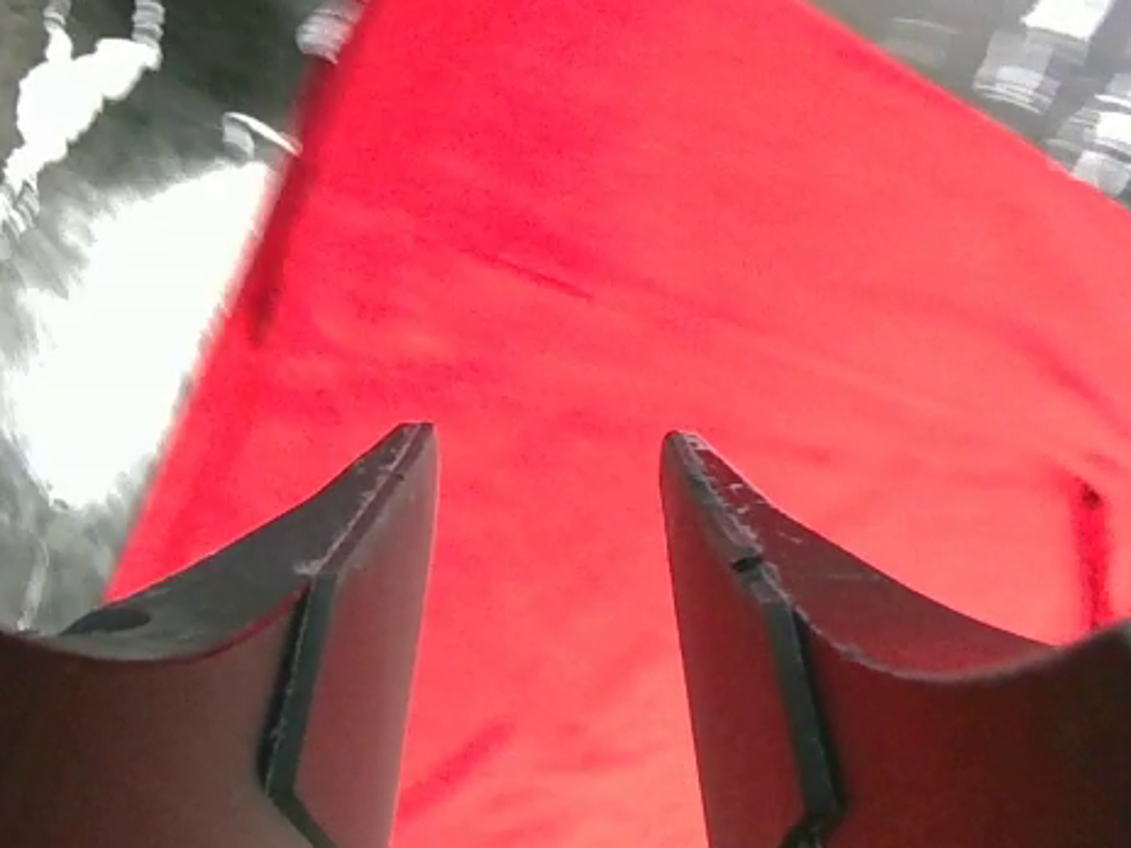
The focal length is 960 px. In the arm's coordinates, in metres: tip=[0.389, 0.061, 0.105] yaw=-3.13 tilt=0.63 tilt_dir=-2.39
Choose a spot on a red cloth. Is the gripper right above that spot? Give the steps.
Red cloth: at (609, 201)
Going straight down, the gripper lands at: (373, 263)
Offset right in the image: about 0.063 m
Offset up in the image: about 0.005 m
Image right, in the arm's axes = (cos(yaw), sin(yaw)) = (cos(-3.13), sin(-3.13)) = (-1.000, -0.012)
Image up, in the arm's axes = (-sin(yaw), cos(yaw)) = (0.012, -1.000)
Move = offset right * image right + offset up * image up = 0.063 * (-1.000, -0.012) + 0.005 * (0.012, -1.000) = (-0.063, -0.006) m
Target = tip + move = (0.389, 0.061) + (-0.063, -0.006) = (0.326, 0.055) m
Distance to move = sqrt((-0.063)^2 + (-0.006)^2) = 0.063 m
Lined up (within 0.02 m)? 0.063 >= 0.02, so no
